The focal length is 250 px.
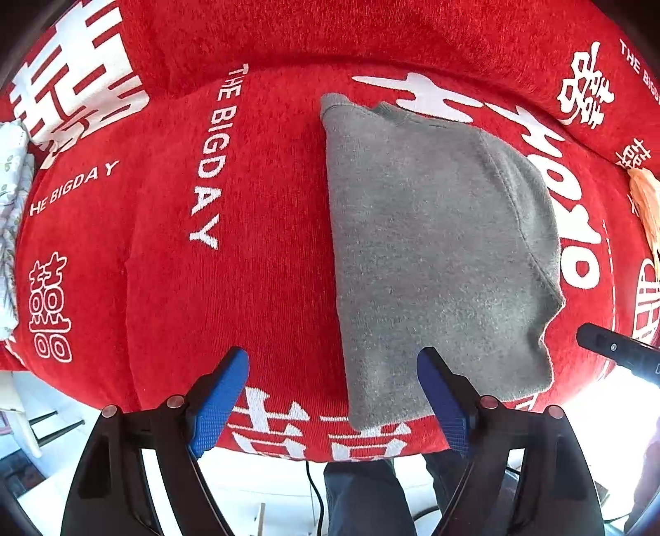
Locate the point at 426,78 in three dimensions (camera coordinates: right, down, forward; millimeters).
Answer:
(140, -299, 272)

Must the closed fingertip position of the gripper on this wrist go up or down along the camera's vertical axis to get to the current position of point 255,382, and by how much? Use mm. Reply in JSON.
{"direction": "down", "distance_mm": 63}

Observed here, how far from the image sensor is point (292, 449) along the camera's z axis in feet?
0.77

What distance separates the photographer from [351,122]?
0.20 meters

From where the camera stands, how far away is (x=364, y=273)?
18.2cm

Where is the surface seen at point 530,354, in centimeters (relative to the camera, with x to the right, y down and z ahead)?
(19.4, 7.3, 18.5)

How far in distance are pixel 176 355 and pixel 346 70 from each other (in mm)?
425

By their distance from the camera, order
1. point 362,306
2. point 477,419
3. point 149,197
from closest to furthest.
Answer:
point 477,419, point 362,306, point 149,197

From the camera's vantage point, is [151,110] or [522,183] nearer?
[522,183]

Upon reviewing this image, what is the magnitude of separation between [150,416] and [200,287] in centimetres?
18.6

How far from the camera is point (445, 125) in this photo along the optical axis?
0.21m

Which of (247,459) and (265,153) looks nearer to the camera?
(265,153)

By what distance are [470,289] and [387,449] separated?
0.663ft

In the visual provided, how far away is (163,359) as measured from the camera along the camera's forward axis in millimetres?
230

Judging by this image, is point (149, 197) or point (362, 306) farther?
point (149, 197)

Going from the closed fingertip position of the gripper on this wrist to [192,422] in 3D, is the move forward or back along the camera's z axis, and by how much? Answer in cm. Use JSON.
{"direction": "back", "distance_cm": 6.6}

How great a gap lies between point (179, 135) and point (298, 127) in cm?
17.4

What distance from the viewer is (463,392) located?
0.250ft

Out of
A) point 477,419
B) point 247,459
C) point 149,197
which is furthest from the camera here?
point 247,459

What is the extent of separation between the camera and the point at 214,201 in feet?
0.79

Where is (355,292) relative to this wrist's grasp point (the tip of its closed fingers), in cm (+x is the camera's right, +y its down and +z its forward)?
(1.7, -2.5, 5.1)

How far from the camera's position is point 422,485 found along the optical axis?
0.71 meters

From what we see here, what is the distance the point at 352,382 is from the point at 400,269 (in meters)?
0.09

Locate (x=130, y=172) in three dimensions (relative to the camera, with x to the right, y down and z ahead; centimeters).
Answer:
(-29.6, -15.6, 26.2)

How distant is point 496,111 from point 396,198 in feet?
0.96

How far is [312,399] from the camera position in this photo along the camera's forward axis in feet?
0.72

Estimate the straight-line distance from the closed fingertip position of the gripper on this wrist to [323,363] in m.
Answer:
0.10
